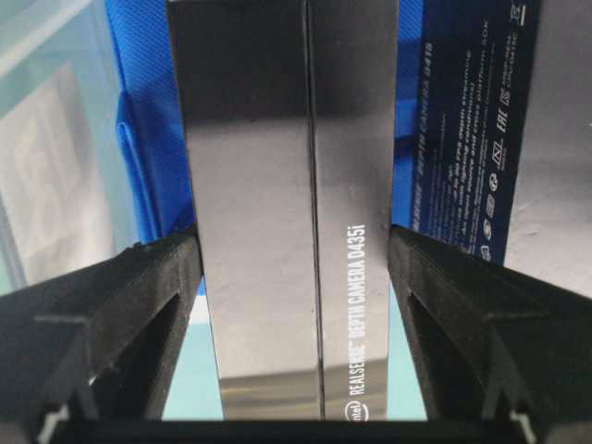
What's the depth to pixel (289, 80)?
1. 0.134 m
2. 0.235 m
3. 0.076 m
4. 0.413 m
1.
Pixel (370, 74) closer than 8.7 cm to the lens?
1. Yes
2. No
2.
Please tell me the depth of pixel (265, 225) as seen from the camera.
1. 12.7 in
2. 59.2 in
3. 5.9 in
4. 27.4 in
3.
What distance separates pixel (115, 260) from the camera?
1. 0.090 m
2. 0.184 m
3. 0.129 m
3.
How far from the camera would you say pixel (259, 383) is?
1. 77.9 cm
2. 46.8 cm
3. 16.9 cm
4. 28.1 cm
3.
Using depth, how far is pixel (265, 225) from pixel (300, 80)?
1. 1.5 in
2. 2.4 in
1.
